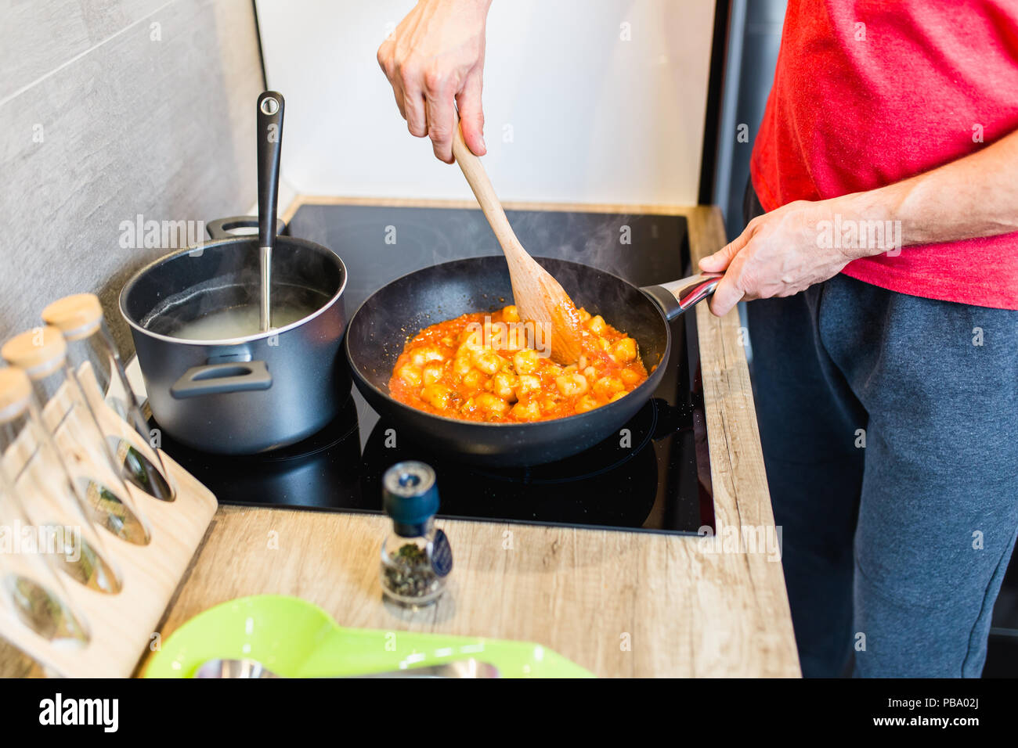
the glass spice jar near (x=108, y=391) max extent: 15 centimetres
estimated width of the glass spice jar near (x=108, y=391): 3 centimetres
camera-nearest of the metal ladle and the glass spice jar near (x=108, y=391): the glass spice jar
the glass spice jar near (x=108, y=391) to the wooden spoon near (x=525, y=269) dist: 37 centimetres
